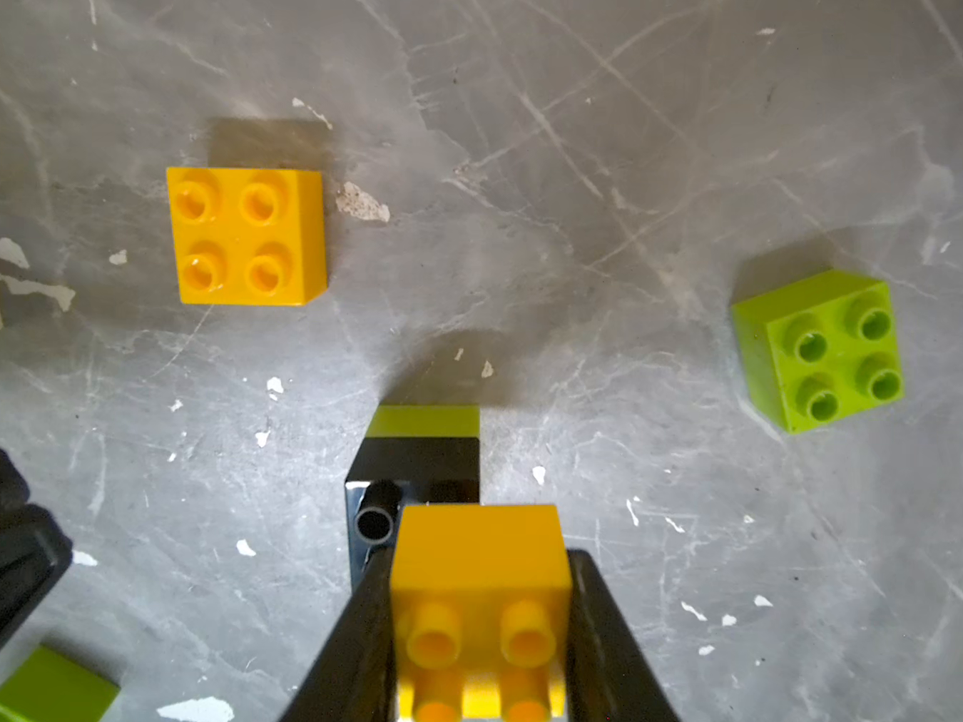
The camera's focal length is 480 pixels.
Question: If the image is covered over from the top downward, is the yellow brick at (245, 216) hidden before the green brick at (816, 332)?
Answer: yes

Question: Loading items starting from the right side of the image, is the yellow brick at (245, 216) loaded after or before the green brick at (816, 332)?
Answer: after

Question: From the camera's view, which side of the yellow brick at (245, 216) should I push, left or right, to slide it toward the green brick at (816, 332)?
Answer: left

Question: If the picture were mirrored top-to-bottom, would the yellow brick at (245, 216) then sit nearer the top edge than the green brick at (816, 332)?
Answer: no

